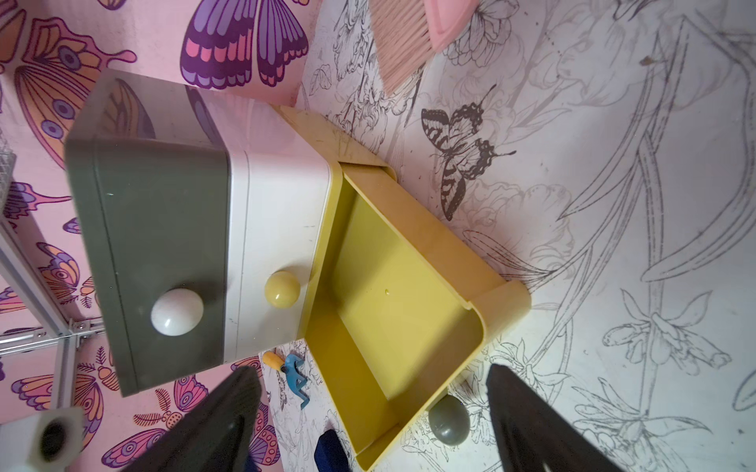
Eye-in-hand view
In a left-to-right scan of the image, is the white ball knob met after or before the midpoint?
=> before
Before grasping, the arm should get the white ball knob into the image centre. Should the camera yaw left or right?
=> left
